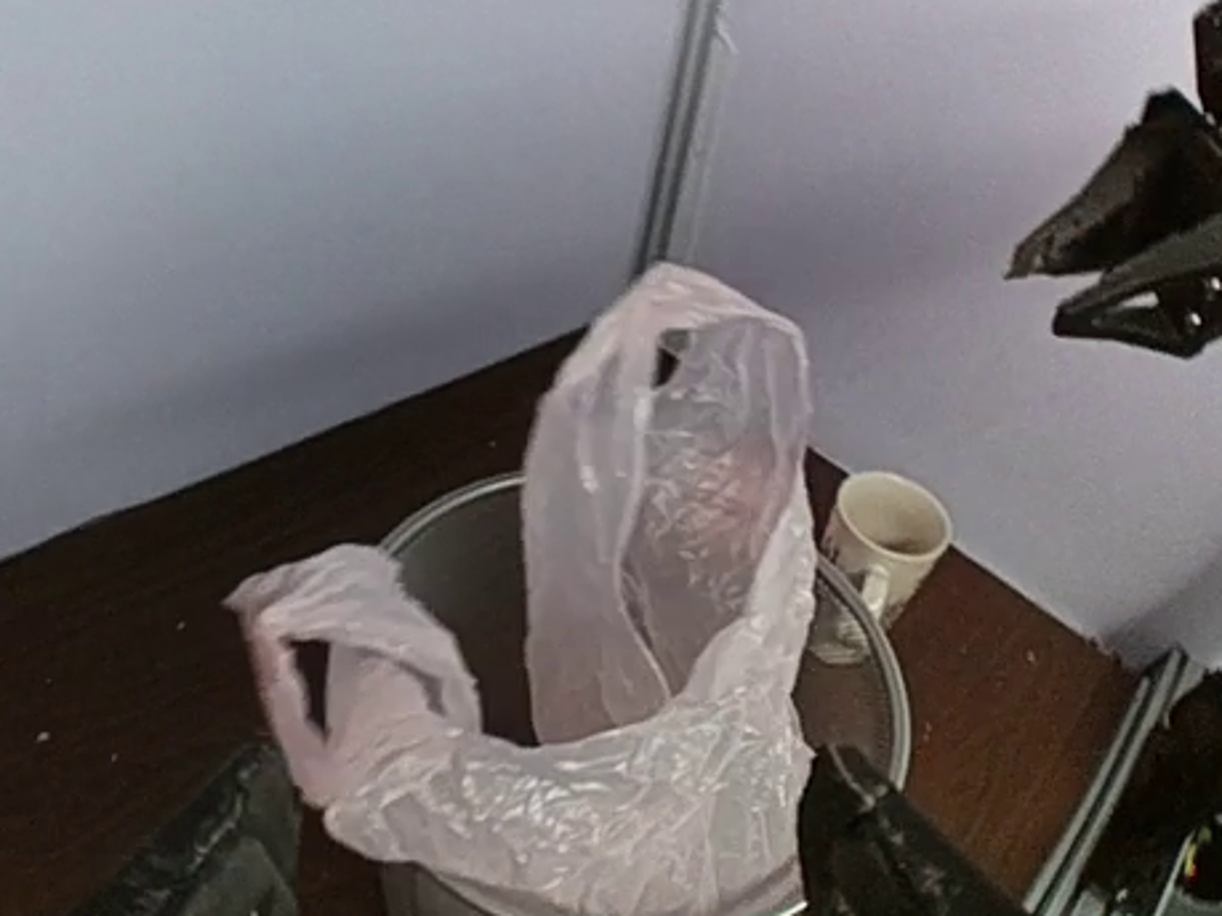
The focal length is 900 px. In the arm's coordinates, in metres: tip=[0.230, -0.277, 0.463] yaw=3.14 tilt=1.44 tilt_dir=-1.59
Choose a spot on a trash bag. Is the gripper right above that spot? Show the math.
Trash bag: pixel (650, 805)
Going straight down, the gripper lands: below the image
Offset right in the image: about 0.050 m
Offset up in the image: about 0.084 m
Image right, in the arm's axes = (cos(yaw), sin(yaw)) = (cos(3.14), sin(3.14)) = (-1.000, 0.002)
Image up, in the arm's axes = (-sin(yaw), cos(yaw)) = (-0.002, -1.000)
Move = offset right * image right + offset up * image up = 0.050 * (-1.000, 0.002) + 0.084 * (-0.002, -1.000) = (-0.050, -0.084) m
Target = tip + move = (0.230, -0.277) + (-0.050, -0.084) = (0.180, -0.361) m
Distance to move = sqrt((-0.050)^2 + (-0.084)^2) = 0.098 m
Lined up (within 0.02 m)? 0.098 >= 0.02, so no
